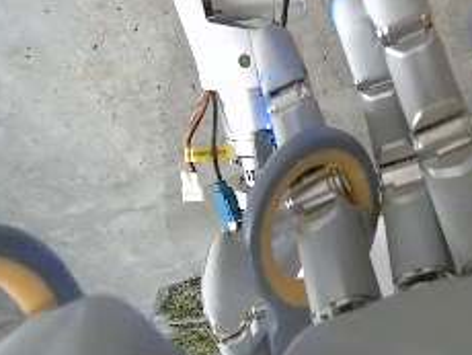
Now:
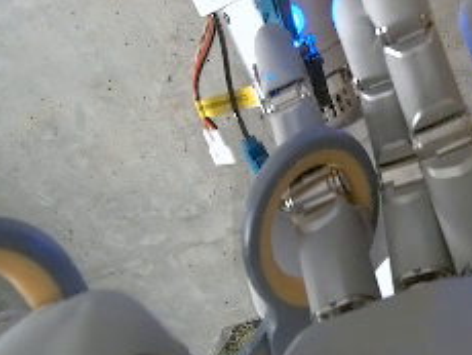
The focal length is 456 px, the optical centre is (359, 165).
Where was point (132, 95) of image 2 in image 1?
[54, 63]
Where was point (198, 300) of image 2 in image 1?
[129, 264]
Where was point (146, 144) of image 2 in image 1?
[71, 113]
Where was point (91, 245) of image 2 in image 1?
[11, 215]
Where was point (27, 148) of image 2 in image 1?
out of view
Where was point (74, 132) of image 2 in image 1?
out of view
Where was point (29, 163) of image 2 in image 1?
out of view
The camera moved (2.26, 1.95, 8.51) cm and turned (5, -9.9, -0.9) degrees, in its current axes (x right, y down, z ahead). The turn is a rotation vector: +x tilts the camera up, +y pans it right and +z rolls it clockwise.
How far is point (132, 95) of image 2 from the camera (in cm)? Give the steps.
Same point in image 1: (54, 63)
Lens distortion: small, but non-square pixels can throw off triangulation
Estimated depth: about 91.5 cm
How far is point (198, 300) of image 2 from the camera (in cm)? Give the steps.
Same point in image 1: (129, 264)
Lens distortion: small, but non-square pixels can throw off triangulation
Estimated depth: about 119.2 cm
